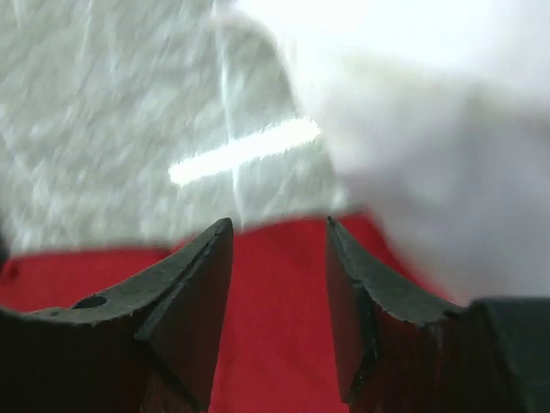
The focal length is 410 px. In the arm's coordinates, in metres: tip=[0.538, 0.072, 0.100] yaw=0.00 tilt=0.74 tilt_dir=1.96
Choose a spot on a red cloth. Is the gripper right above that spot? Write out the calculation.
Red cloth: pixel (275, 382)
Where the gripper would land: (333, 184)
Error right in the picture ≈ -0.037 m
Error up in the picture ≈ -0.136 m
Picture right, in the arm's axes = (cos(yaw), sin(yaw)) = (cos(0.00), sin(0.00)) = (1.000, 0.000)
Picture up, in the arm's axes = (-sin(yaw), cos(yaw)) = (0.000, 1.000)
Move = error right * picture right + error up * picture up = -0.037 * (1.000, 0.000) + (-0.136) * (0.000, 1.000) = (-0.037, -0.136) m
New position = tip + move = (0.538, 0.072) + (-0.037, -0.136) = (0.501, -0.064) m
Length of the move = sqrt((-0.037)^2 + (-0.136)^2) = 0.141 m
Lined up (within 0.02 m)? 0.141 >= 0.02, so no
